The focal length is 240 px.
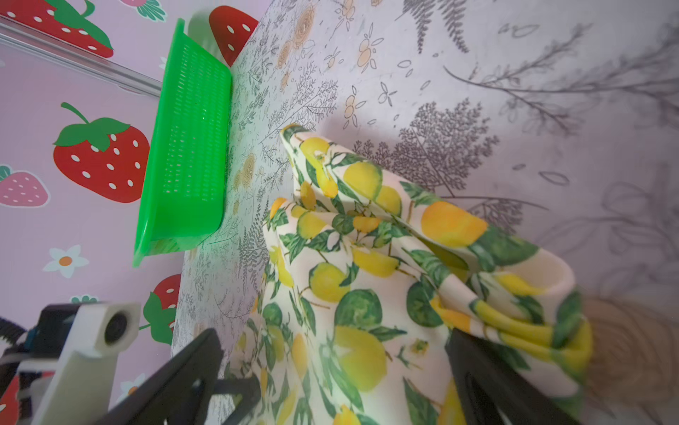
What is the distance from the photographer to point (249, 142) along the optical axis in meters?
0.341

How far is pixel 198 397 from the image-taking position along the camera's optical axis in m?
0.083

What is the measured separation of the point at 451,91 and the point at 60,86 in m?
0.797

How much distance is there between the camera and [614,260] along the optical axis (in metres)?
0.072

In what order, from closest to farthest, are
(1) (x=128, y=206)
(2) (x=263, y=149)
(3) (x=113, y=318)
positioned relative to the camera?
(3) (x=113, y=318), (2) (x=263, y=149), (1) (x=128, y=206)

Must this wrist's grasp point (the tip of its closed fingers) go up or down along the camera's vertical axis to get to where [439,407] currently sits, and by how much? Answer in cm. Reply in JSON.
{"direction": "down", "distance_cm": 1.8}

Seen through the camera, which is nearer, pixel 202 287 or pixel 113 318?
pixel 113 318

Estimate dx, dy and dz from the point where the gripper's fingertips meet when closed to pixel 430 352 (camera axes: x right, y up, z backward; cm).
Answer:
(3.7, -0.3, 0.1)

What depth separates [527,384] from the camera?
0.066 meters

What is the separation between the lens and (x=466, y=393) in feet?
0.280

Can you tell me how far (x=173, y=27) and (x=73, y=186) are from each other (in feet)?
1.277

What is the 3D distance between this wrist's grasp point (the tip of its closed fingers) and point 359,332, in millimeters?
17

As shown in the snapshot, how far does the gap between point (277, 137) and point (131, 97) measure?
58.9 centimetres

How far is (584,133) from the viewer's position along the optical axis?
8.1cm

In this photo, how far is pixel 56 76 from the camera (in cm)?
51.7

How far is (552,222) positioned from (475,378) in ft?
0.189

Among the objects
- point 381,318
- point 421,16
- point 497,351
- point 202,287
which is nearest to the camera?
point 497,351

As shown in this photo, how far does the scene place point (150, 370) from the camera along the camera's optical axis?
0.582 metres

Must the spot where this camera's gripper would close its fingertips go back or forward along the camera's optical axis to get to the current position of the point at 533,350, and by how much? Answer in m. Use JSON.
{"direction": "back", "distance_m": 0.027}

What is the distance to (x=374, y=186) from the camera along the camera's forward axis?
4.58 inches

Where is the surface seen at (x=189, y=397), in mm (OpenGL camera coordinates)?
(-50, -60, -81)

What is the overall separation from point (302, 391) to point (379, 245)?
3.99 inches

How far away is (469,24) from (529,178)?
0.080m

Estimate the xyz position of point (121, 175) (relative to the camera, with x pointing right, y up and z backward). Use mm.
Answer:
(-519, 75, -576)

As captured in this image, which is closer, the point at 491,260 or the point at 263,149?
the point at 491,260

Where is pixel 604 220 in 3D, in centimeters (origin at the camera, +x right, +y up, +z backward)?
(8.5, -0.4, -7.5)

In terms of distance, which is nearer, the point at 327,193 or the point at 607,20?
the point at 607,20
